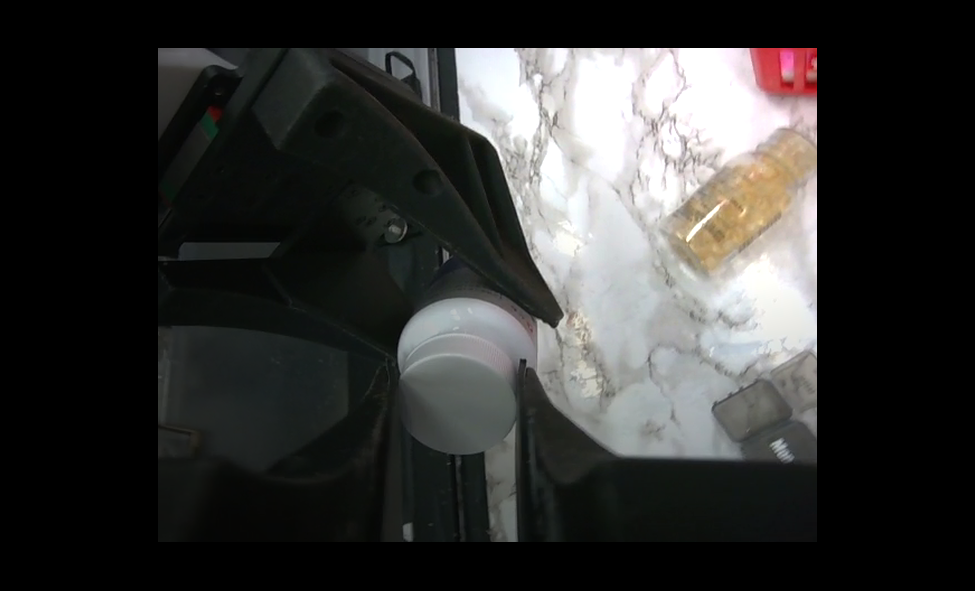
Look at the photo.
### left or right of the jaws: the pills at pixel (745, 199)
I'm going with right.

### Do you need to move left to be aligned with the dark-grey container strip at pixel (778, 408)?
No

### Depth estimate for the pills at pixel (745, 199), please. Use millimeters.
I'd estimate 272 mm.

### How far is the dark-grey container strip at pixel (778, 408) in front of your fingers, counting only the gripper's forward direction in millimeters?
The dark-grey container strip at pixel (778, 408): 55 mm.

